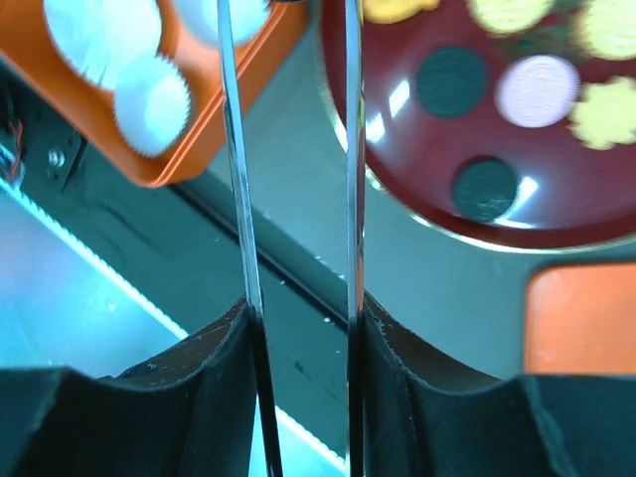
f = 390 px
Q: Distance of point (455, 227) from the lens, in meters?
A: 0.28
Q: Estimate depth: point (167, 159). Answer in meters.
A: 0.33
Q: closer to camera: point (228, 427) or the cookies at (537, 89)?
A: point (228, 427)
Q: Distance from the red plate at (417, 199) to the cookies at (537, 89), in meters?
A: 0.11
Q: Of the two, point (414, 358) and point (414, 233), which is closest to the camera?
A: point (414, 358)
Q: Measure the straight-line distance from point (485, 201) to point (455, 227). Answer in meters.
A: 0.03
